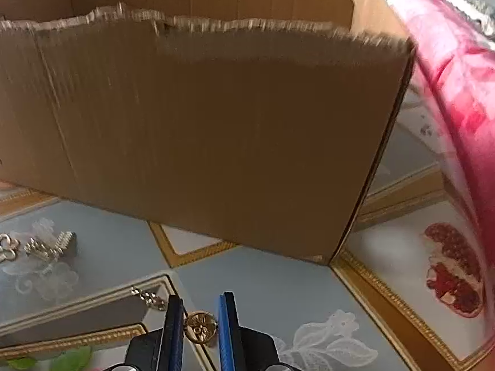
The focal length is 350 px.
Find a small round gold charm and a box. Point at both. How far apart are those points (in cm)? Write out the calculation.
Small round gold charm: at (202, 327), depth ≈ 15.0 cm
Box: at (166, 120), depth ≈ 13.4 cm
Difference in the image plane ≈ 8.8 cm
Depth difference = 15.0 - 13.4 = 1.6 cm
Distance = √(difference in the image plane² + depth difference²) = √(8.8² + 1.6²) = 8.9 cm
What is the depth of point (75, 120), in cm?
15.0
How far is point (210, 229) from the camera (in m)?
0.179
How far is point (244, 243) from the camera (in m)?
0.178
